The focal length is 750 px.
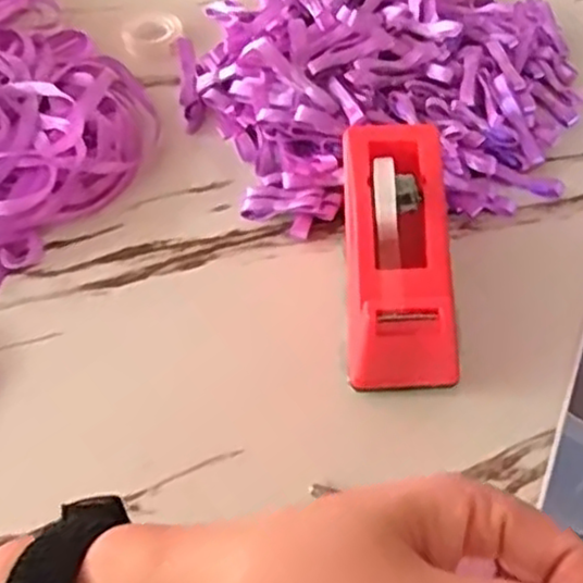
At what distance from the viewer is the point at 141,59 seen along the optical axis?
24.91 inches

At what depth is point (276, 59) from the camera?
0.522 meters

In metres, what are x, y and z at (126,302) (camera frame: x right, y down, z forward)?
(-0.099, 0.007, 0.478)

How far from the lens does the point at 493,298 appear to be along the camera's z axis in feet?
1.505

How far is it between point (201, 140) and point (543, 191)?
0.806ft

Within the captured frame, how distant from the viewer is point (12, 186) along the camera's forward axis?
1.630 ft

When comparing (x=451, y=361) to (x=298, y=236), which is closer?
(x=451, y=361)

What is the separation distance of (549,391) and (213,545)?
267mm

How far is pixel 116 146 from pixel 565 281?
31.4cm

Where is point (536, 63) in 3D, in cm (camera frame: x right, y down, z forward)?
(19.1, -17.8, 56.3)

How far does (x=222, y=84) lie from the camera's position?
0.556m

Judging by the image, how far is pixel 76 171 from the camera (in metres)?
0.508

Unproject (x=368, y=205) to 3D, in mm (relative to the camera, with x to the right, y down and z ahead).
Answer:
(44, -48, 418)

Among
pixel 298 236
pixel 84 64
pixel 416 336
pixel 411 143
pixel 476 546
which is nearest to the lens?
pixel 476 546

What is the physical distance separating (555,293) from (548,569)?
282 mm

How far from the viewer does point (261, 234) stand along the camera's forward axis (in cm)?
49.8

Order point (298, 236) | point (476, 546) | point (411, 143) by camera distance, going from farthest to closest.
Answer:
point (298, 236) > point (411, 143) > point (476, 546)

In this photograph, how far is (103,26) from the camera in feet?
2.097

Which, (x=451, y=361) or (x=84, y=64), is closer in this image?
(x=451, y=361)

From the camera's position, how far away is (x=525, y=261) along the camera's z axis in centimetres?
47.2

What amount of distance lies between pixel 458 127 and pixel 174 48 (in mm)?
248
